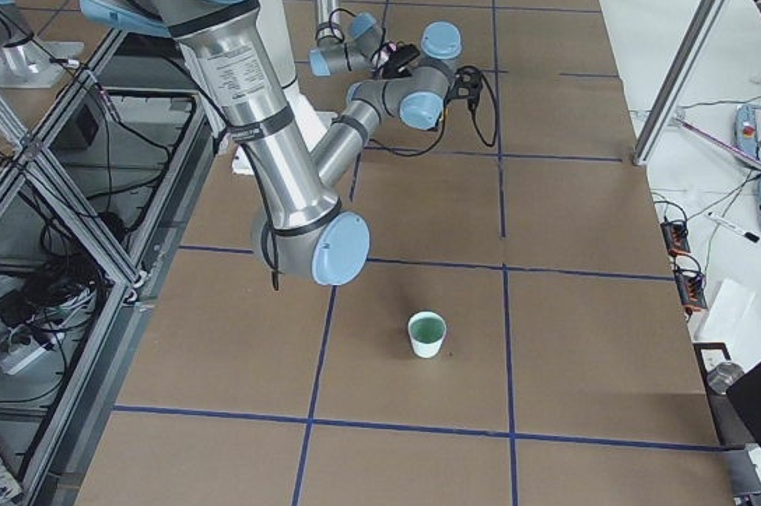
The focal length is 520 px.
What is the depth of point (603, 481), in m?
0.96
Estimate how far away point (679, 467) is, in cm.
97.2
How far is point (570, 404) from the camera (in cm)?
104.5
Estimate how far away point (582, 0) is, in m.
1.96
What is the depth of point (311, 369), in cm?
108.5
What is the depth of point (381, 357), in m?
1.10
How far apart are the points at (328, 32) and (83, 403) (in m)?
1.56
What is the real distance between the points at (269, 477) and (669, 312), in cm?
91.8
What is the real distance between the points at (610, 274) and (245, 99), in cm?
92.1
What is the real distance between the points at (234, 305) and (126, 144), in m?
1.86
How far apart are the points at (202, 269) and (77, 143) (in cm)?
179.6
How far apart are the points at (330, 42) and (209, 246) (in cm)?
65.5
